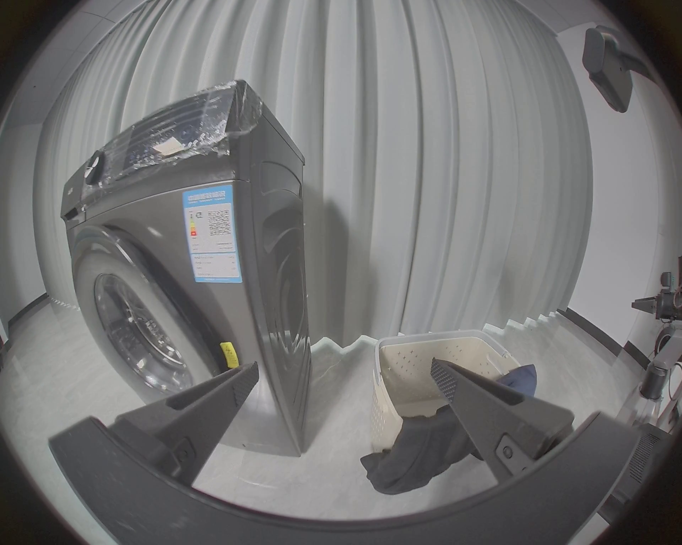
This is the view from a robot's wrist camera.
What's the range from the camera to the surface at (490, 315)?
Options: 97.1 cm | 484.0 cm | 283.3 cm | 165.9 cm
97.1 cm
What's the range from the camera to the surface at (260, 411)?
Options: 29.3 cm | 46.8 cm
29.3 cm
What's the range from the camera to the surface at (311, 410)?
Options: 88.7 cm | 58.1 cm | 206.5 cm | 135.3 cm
58.1 cm
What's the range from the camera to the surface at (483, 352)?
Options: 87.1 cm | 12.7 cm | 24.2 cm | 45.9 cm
45.9 cm
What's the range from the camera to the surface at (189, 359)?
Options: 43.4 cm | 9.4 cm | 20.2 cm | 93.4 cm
20.2 cm
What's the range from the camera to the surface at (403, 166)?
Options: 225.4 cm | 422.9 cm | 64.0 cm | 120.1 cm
64.0 cm
